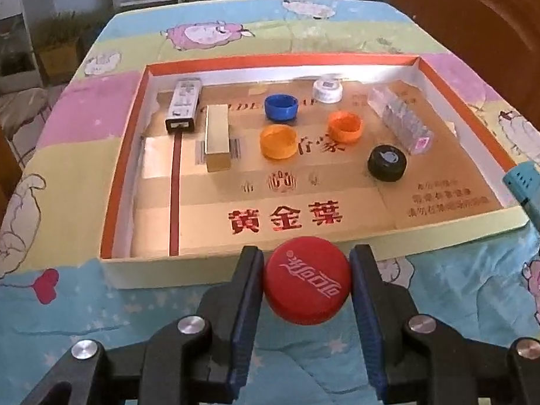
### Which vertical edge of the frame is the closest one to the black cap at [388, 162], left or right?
right

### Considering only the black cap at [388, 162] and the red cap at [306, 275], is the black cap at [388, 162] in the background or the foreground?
the background

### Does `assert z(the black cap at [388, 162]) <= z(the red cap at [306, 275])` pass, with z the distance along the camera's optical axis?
no

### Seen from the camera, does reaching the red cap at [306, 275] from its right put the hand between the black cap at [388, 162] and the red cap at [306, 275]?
yes

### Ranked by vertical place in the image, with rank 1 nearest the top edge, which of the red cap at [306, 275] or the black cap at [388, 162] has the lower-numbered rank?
the black cap

